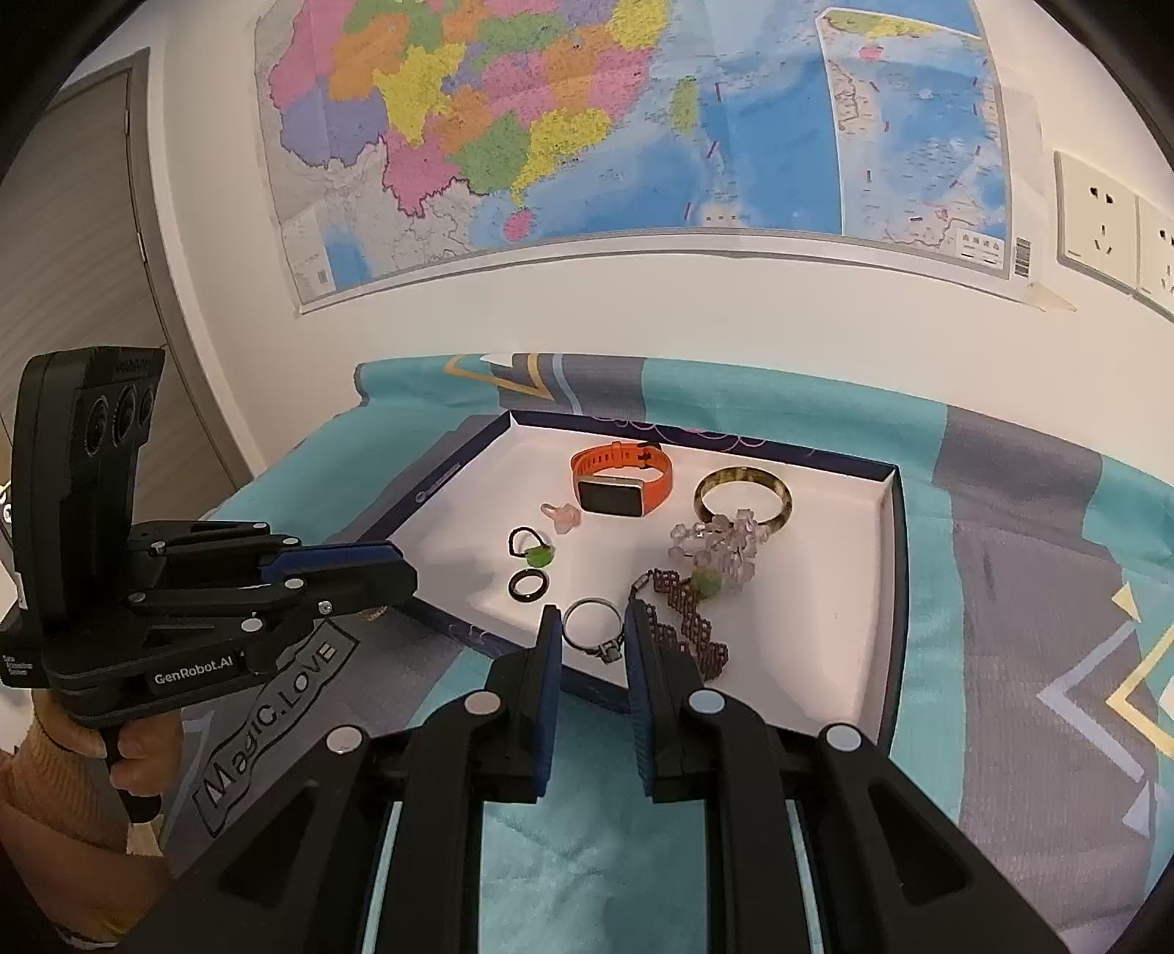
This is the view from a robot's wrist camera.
grip width for the orange watch:
2.5in.
